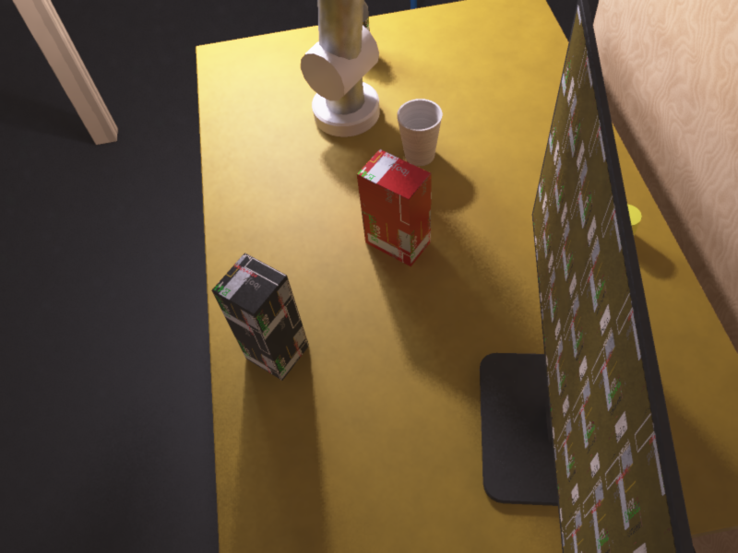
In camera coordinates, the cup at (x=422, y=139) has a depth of 115.7 centimetres.
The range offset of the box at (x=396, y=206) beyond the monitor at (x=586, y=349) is 33.4 centimetres.
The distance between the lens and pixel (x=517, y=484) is 88.9 centimetres.
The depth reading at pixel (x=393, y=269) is 110.4 centimetres.
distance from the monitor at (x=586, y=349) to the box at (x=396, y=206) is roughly 41.6 centimetres
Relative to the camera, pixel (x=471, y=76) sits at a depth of 135.0 centimetres.
